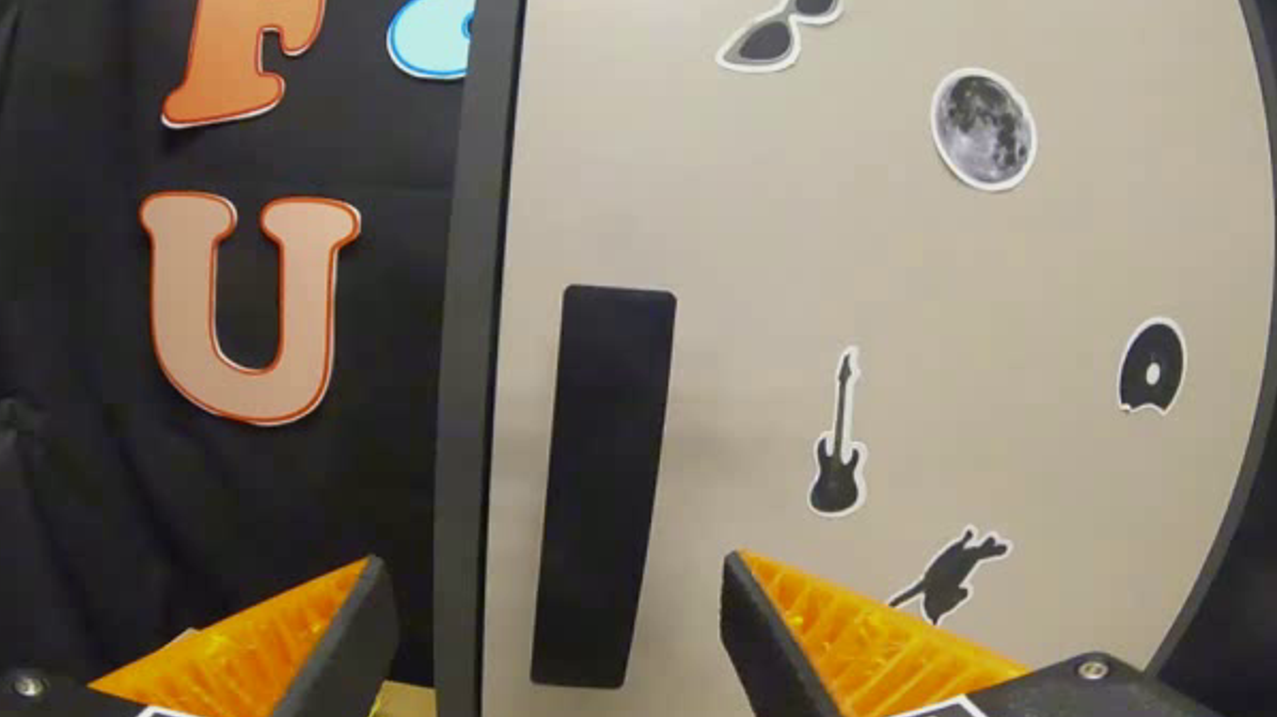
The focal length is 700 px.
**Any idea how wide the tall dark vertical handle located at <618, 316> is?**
About 1.3 in.

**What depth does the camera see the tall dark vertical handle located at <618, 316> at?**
About 7.8 in.

